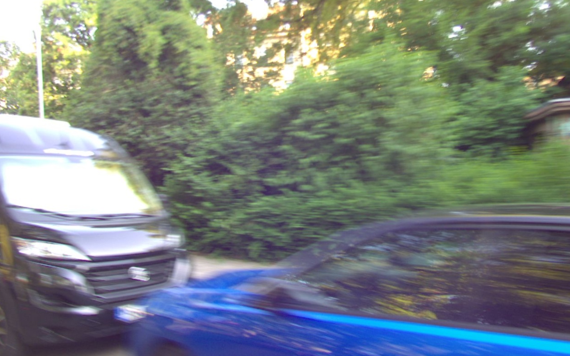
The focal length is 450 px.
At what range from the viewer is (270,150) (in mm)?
10057

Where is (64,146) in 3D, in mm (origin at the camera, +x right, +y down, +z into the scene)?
(-2531, -349, 5126)

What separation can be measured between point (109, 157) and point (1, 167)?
3.83 ft

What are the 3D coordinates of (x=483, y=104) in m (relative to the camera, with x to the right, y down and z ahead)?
(6.03, -2.16, 14.23)

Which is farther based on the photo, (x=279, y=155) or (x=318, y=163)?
(x=279, y=155)

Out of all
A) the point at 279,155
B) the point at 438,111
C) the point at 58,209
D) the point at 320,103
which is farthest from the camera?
the point at 279,155

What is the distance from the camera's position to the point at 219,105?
12230 millimetres

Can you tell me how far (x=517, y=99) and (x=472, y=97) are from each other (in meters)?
1.38

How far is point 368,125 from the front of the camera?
8.79m

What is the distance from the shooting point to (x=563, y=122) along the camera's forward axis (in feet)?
34.5

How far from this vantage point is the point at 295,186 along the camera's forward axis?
9.74m

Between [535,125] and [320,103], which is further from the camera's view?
[535,125]

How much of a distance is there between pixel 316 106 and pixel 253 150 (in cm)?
170

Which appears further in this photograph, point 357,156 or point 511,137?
point 511,137

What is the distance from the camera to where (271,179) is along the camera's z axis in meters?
9.79

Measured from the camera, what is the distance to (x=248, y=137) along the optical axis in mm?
11569

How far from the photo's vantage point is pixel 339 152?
30.7ft

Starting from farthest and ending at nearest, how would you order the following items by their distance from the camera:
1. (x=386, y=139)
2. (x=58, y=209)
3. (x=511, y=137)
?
(x=511, y=137) > (x=386, y=139) > (x=58, y=209)

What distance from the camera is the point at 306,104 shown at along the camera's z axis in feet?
32.6

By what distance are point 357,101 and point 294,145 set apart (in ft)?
4.91

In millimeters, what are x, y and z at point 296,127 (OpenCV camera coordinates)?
(225, -977, 9194)

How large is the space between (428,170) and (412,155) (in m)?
1.10

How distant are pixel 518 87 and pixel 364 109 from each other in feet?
20.8
